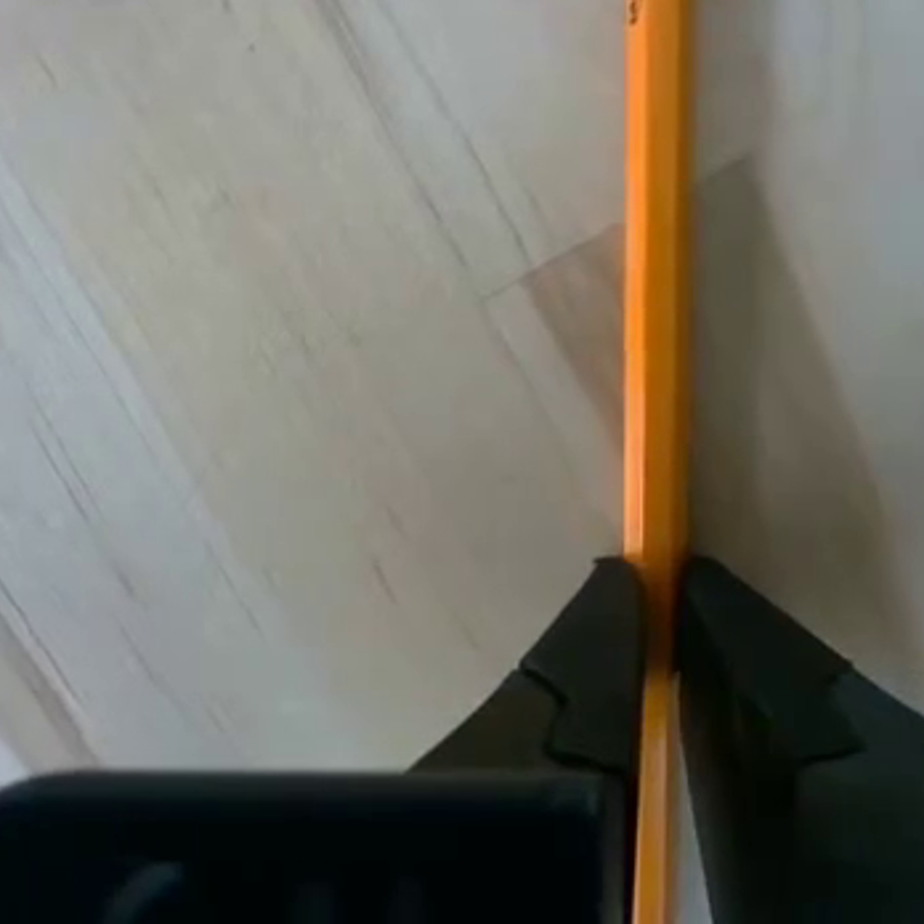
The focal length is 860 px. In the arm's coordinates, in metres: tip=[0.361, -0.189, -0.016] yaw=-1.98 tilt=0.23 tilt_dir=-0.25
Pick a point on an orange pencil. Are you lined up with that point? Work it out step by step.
Orange pencil: pixel (657, 285)
Where the gripper would land: (666, 603)
Error right in the picture ≈ -0.002 m
Error up in the picture ≈ 0.040 m
Picture right, in the arm's axes = (cos(yaw), sin(yaw)) = (cos(-1.98), sin(-1.98)) = (-0.398, -0.917)
Picture up, in the arm's axes = (-sin(yaw), cos(yaw)) = (0.917, -0.398)
Move = error right × picture right + error up × picture up = -0.002 × (-0.398, -0.917) + 0.040 × (0.917, -0.398) = (0.037, -0.014) m
Goal = tip + move = (0.361, -0.189) + (0.037, -0.014) = (0.398, -0.203) m
Length of the move = √(0.037² + (-0.014)²) = 0.040 m
Lined up (within 0.02 m)? 0.040 ≥ 0.02, so no
